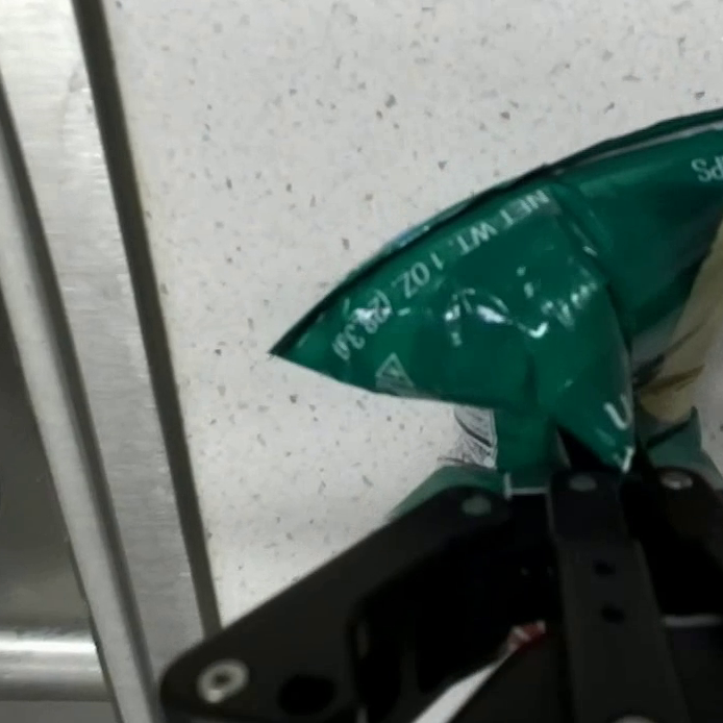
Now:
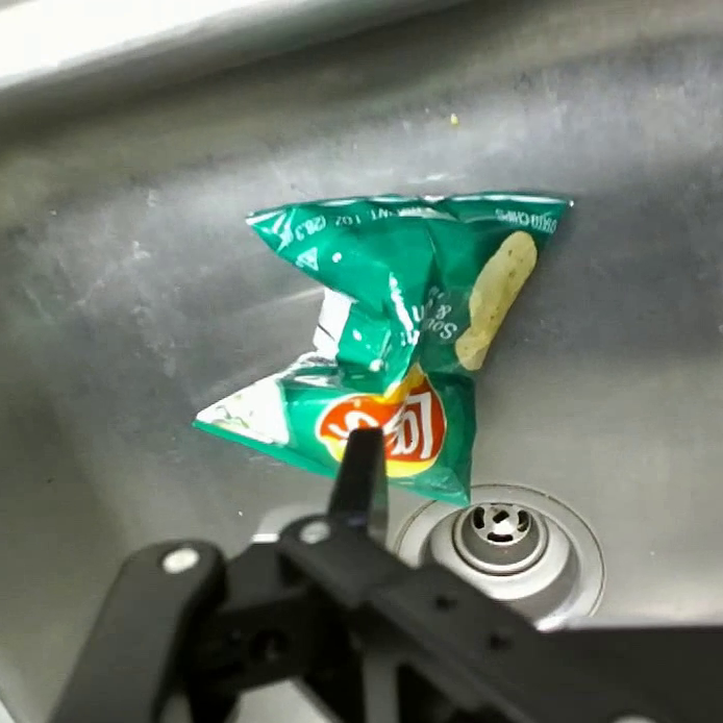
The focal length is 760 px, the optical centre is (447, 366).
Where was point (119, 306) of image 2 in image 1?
out of view
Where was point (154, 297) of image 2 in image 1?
out of view
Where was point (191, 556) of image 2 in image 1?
on the gripper
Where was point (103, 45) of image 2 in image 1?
out of view
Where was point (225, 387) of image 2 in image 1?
out of view
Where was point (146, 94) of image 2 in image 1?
out of view
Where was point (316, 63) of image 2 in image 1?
out of view
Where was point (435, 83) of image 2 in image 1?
out of view
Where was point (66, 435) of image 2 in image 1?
out of view
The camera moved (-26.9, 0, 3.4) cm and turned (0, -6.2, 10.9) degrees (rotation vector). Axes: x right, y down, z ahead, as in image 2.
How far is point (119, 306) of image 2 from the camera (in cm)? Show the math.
Same point in image 1: out of view, so can't triangulate
Estimated depth ≈ 35.9 cm
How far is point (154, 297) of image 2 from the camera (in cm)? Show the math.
Same point in image 1: out of view, so can't triangulate
Estimated depth ≈ 35.7 cm
